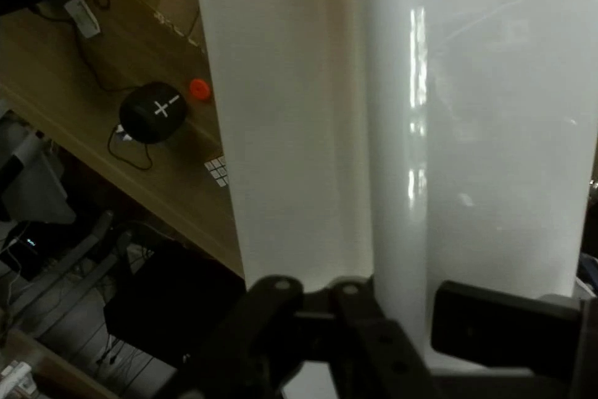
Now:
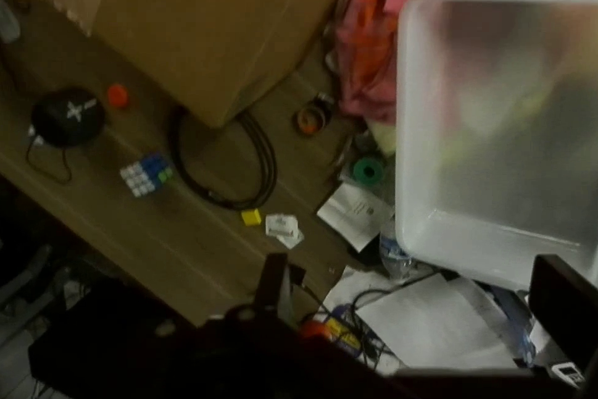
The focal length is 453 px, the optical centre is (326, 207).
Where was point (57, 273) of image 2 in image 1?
[120, 237]
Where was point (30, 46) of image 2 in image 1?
[109, 40]
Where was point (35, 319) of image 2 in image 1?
[103, 278]
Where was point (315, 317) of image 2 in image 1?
hidden
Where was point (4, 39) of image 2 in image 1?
[82, 34]
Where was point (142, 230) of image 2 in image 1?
[221, 215]
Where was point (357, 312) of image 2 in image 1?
hidden
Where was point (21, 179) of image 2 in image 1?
[102, 166]
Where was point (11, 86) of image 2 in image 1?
[91, 79]
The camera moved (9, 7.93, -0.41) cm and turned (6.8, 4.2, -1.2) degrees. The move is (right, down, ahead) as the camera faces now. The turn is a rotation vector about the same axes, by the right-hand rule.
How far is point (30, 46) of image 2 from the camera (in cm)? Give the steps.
Same point in image 1: (109, 40)
Lens distortion: small
Corrected for the turn = (109, 40) rotated by (-6.8, -4.2, 1.2) degrees = (79, 89)
Parallax in x = 79 - 30 = 49 px
Pixels from centre = 79 - 326 = -247 px
Depth = (focal length * move right - pixels from centre * move ahead) / parallax = (453 * 9 - (-247) * (-0.41)) / 49 = (4077 - 101.27) / 49 = 3975.73 / 49 = 81.1 cm
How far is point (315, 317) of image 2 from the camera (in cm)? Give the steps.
Same point in image 1: hidden, so can't triangulate
Depth ~ 94.2 cm
